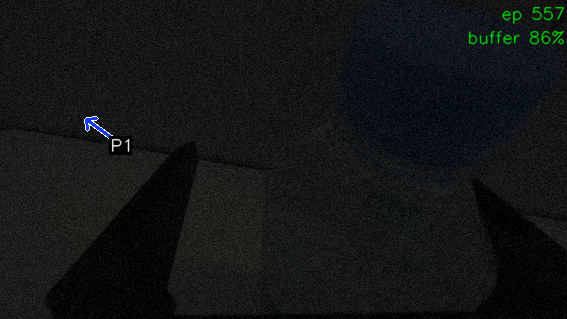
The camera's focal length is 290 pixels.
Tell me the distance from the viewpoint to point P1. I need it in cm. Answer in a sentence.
In camera coordinates, point P1 has a depth of 25.1 centimeters.
